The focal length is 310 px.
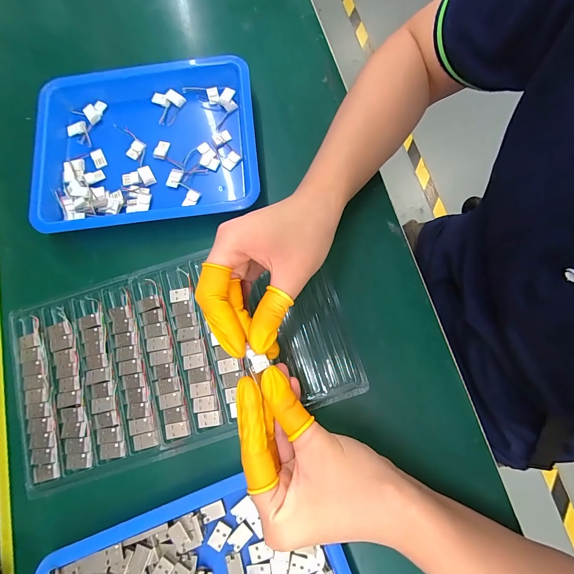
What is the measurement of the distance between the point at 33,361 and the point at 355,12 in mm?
1650

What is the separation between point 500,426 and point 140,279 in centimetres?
42.2

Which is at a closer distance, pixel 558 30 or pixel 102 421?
pixel 558 30

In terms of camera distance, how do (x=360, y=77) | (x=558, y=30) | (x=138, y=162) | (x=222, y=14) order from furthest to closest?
(x=222, y=14)
(x=138, y=162)
(x=360, y=77)
(x=558, y=30)

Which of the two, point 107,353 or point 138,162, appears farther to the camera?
point 138,162

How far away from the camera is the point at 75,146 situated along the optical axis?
0.33 meters

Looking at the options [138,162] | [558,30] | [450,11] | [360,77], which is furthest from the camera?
[138,162]

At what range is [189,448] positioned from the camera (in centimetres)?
26.2

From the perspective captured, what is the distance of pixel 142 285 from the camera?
11.44 inches

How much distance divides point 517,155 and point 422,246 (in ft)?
0.68

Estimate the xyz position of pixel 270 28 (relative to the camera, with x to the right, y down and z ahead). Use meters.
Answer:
(-0.019, -0.292, 0.354)

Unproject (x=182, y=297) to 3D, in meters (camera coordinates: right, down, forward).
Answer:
(-0.096, 0.009, 0.287)

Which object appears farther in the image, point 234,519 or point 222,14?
point 222,14

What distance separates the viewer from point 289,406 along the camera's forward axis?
18.9 centimetres

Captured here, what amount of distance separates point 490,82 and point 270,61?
0.724 feet

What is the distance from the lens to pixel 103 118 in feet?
1.11

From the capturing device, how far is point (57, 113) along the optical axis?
33.0 cm

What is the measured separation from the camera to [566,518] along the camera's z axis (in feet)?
2.85

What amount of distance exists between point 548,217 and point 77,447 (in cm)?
40.2

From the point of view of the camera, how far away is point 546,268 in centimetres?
22.4

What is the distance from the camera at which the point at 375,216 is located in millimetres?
299

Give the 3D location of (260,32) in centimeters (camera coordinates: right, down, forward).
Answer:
(-3.0, -29.0, 35.7)

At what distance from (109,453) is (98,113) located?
0.34 meters
